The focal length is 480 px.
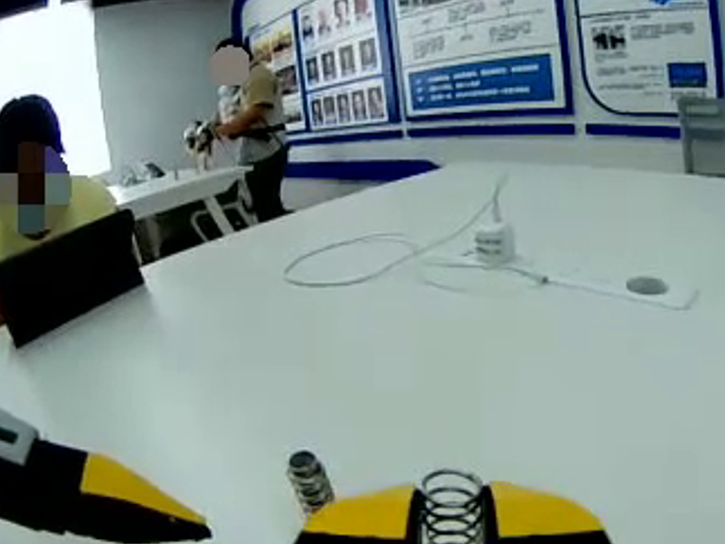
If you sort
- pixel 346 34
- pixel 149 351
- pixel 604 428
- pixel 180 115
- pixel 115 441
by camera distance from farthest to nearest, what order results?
pixel 180 115, pixel 346 34, pixel 149 351, pixel 115 441, pixel 604 428

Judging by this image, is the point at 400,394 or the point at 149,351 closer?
the point at 400,394

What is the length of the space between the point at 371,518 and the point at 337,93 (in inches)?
142.96

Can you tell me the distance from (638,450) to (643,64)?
6.837 feet

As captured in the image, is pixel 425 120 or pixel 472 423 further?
pixel 425 120

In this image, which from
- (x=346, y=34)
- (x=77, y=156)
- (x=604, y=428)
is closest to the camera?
(x=604, y=428)

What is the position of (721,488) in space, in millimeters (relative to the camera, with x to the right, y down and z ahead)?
(164, 107, 158)

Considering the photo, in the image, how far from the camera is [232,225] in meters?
2.423

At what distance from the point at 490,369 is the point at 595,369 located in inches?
2.85

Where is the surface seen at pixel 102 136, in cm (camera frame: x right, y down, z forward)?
(-254.5, -124.2, 389.6)

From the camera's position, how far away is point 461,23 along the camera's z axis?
2.364 metres

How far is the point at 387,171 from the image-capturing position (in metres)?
3.318

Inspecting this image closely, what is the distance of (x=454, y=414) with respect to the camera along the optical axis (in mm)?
273

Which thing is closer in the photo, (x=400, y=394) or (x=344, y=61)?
(x=400, y=394)

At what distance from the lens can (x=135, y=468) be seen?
0.266 metres

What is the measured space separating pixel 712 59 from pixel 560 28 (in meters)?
0.772

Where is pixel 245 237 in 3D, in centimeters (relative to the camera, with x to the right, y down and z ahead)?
(-20.7, -6.0, 81.5)

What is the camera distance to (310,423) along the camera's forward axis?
29.1 centimetres

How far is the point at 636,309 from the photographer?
1.121 feet

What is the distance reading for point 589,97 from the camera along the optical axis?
1954mm

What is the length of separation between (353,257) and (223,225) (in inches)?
70.18

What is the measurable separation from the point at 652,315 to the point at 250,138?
7.927 ft

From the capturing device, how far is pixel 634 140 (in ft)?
6.077
